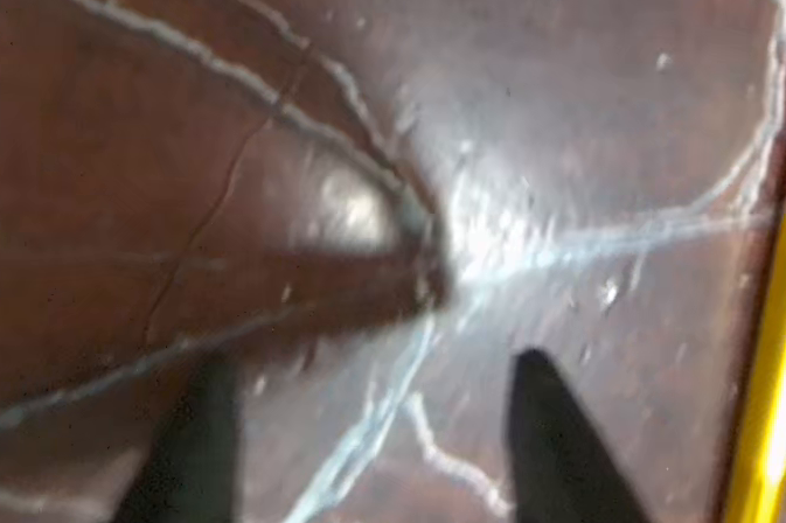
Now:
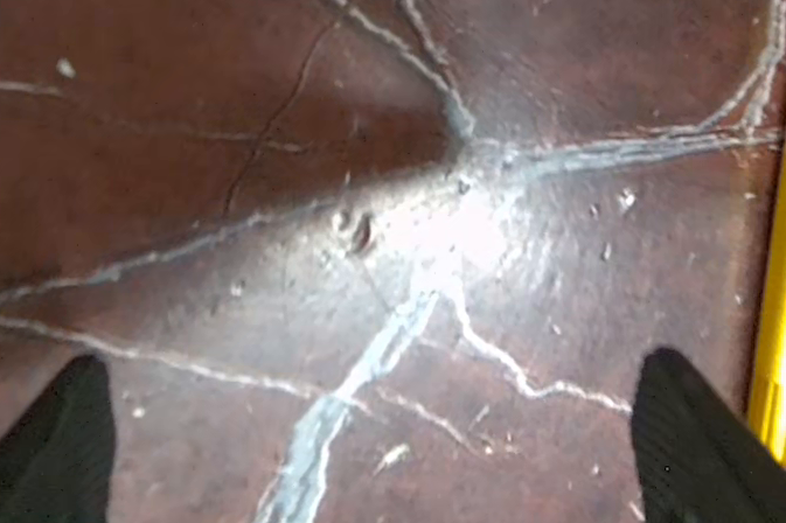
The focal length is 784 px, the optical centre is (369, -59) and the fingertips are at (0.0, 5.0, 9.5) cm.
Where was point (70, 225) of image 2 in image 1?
out of view
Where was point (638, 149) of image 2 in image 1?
[621, 237]
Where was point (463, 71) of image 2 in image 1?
[417, 166]
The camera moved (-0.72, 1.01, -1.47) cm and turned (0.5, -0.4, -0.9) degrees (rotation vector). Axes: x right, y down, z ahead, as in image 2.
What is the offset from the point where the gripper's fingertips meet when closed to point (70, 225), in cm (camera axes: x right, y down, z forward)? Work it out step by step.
Same point in image 1: out of view, so can't triangulate
Estimated depth ≈ 10.2 cm
Right of the camera ≈ -3.9 cm
Down from the camera ≈ 3.5 cm
From the fingertips = (right, down, depth) − fingertips = (-3.9, 3.5, 10.2) − (0.0, 5.0, 9.5) = (-3.9, -1.5, 0.7) cm
Between the fingers? maybe
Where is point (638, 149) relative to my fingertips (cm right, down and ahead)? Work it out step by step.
Same point in image 1: (621, 237)
Lens distortion: small
With the camera's turn undone = (621, 237) rotated by (-0.5, 0.4, 0.9) degrees = (623, 250)
Shift in y = 250 − 149 = 101 px
Pixels from centre = 250 − (-59) = 309 px
Depth = (focal length × move down − pixels from centre × move ahead) ÷ shift = (784 × 1.01 − 309 × (-1.47)) ÷ 101 = (791.84 − (-454.23)) ÷ 101 = 1246.07 ÷ 101 = 12.3 cm
Right of the camera ≈ 4.3 cm
Down from the camera ≈ 3.1 cm
From the fingertips = (right, down, depth) − fingertips = (4.3, 3.1, 12.3) − (0.0, 5.0, 9.5) = (4.3, -1.9, 2.8) cm
Between the fingers? no
